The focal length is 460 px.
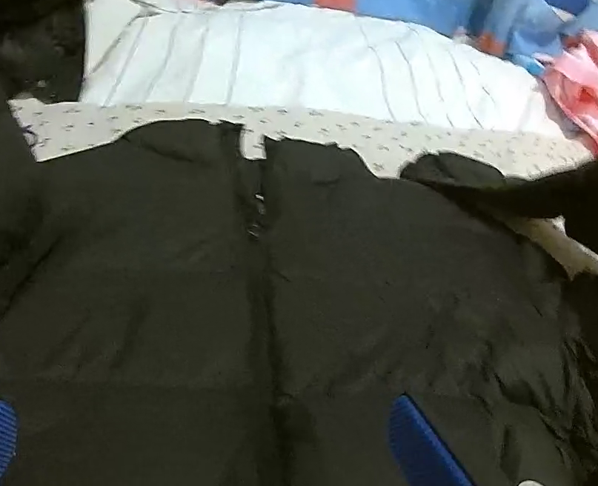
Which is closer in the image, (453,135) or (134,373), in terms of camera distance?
(134,373)

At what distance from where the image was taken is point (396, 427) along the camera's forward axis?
110 mm

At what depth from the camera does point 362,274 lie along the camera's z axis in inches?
12.71

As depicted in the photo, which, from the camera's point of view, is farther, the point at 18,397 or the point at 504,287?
the point at 504,287

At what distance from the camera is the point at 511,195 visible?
0.422 meters

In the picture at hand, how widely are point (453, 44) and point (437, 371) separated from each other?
0.779 m

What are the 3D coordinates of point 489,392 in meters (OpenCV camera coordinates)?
(0.125, 0.089, 0.261)

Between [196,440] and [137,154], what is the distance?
26.7 centimetres

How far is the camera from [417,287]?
32.2 cm

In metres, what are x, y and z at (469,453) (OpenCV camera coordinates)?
(0.039, 0.043, 0.086)

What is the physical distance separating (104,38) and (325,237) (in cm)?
50.0

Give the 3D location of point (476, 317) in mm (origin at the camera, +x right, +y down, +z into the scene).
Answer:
(130, 50, 311)

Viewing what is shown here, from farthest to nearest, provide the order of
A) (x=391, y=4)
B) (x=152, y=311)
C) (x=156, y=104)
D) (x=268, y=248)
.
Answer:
(x=391, y=4)
(x=156, y=104)
(x=268, y=248)
(x=152, y=311)

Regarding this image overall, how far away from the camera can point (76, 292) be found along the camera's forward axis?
10.11 inches

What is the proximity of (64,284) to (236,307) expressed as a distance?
0.362 ft

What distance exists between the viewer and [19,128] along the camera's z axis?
0.274 m

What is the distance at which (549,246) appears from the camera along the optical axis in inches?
17.09

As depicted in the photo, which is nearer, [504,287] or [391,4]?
[504,287]

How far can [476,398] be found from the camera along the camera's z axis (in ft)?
0.838

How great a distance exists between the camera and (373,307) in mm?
298

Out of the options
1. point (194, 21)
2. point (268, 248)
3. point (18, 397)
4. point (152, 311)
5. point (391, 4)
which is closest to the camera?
point (18, 397)

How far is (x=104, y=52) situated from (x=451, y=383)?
636 mm

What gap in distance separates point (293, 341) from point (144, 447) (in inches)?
4.32
